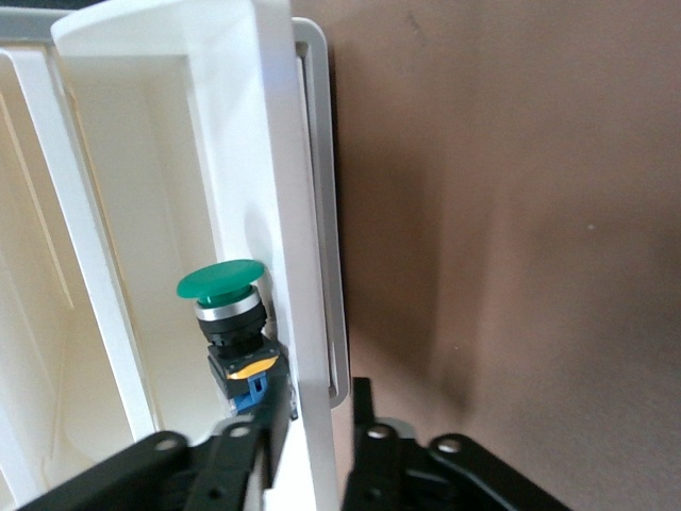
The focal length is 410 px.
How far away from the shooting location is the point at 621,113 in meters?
0.122

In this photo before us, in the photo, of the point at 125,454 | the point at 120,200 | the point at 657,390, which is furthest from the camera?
the point at 120,200

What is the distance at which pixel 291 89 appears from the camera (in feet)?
0.438

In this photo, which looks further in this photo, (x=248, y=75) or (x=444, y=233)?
(x=444, y=233)

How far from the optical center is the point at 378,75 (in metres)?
0.223

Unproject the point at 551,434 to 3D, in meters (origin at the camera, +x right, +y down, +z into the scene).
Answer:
(0.086, 0.072, 0.169)

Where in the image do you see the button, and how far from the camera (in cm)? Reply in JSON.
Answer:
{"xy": [229, 320], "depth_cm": 17.6}

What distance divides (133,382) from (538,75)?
255mm

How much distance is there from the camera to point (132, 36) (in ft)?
0.553

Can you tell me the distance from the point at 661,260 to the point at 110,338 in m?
0.254

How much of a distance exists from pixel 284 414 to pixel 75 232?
14.8cm

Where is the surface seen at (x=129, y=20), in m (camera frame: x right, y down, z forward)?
(-0.081, -0.090, 0.154)

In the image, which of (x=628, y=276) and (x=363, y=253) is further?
(x=363, y=253)

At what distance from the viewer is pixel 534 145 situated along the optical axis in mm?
150

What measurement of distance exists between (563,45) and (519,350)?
11.7 centimetres

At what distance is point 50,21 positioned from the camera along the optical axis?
18.3cm

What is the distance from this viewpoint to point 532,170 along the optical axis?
0.153 meters

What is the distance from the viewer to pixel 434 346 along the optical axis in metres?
0.229
